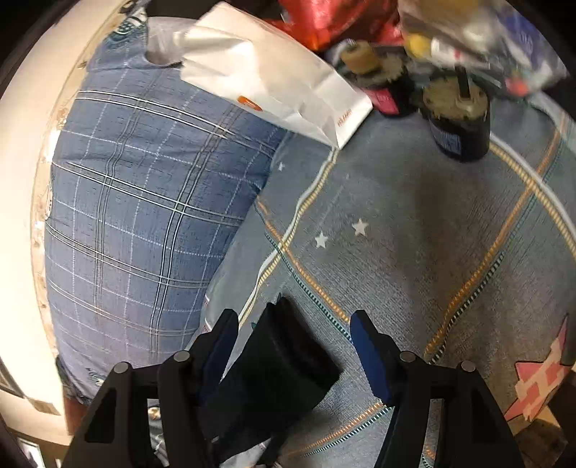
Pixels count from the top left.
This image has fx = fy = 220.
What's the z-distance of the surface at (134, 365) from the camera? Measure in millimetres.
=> 448 millimetres.
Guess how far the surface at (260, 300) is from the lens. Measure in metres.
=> 0.286 metres.
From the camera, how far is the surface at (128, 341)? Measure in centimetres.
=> 40.9 centimetres.
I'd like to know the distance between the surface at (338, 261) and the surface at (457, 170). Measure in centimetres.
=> 14.6 centimetres.
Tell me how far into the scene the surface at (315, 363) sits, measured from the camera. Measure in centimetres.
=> 19.9 centimetres.
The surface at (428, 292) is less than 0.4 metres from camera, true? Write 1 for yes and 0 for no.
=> 1
